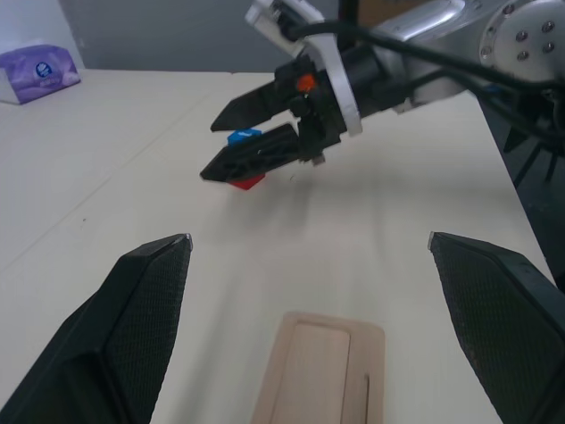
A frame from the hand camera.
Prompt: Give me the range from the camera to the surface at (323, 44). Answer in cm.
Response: 20.9 centimeters.

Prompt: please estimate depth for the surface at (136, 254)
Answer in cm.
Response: 7.9 centimeters.

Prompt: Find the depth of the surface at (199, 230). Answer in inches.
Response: 11.6 inches.

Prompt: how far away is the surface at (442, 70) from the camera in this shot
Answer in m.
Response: 0.220 meters.

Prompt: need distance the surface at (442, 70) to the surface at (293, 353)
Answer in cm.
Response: 19.6 centimeters.

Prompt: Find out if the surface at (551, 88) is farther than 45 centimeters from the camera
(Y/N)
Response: N.

